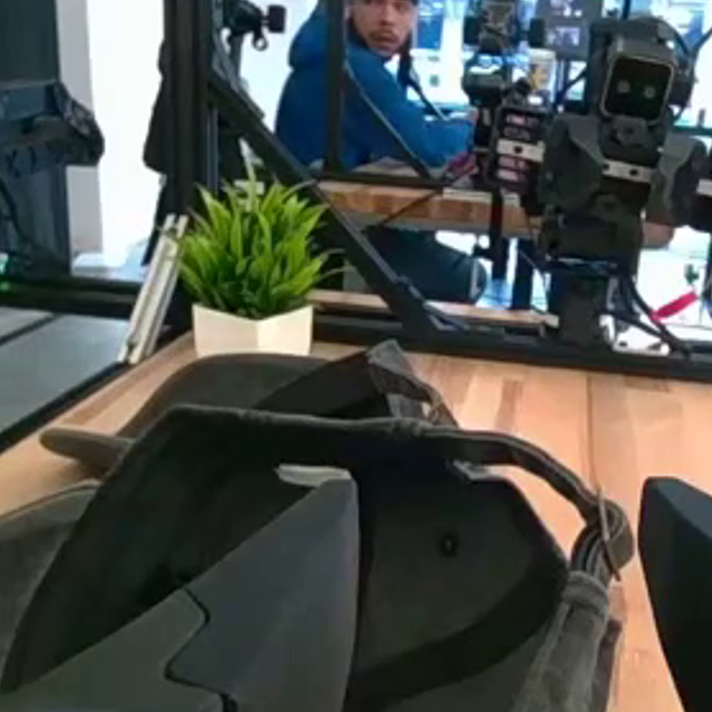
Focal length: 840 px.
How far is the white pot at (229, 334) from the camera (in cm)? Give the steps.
Actual size ≈ 8.7 cm
Edges: (195, 331), (311, 331)
Size in pixels = 311 − 195 = 116 px
Depth = focal length × actual size / size in pixels = 840 × 8.7 / 116 = 63.0 cm
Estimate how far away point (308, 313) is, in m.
0.655
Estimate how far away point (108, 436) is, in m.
0.511
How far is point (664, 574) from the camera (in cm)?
9.7
